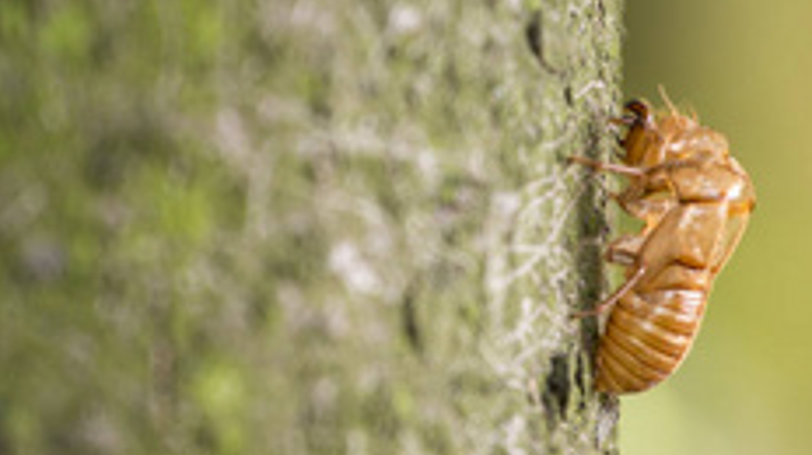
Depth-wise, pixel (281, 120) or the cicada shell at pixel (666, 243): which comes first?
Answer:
pixel (281, 120)
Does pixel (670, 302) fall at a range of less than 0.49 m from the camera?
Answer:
Yes
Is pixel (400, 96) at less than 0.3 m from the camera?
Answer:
Yes
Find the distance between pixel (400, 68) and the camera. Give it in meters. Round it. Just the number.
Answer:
0.17
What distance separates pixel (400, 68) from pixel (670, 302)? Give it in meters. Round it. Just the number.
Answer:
0.06
